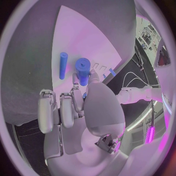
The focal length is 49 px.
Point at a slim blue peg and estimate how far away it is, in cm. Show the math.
Location: (62, 65)
Opposite edges: (62, 79), (64, 52)
Apparent size = sqrt((64 - 62)^2 + (79 - 52)^2) = 27 px
Physical size: about 4.8 cm
Distance = focal length * physical size / apparent size = 49 * 4.8 / 27 = 8.7 cm
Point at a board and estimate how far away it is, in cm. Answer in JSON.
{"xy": [88, 40], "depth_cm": 8.2}
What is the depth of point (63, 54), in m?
0.07
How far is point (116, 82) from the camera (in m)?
0.67
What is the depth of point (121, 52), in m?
0.19
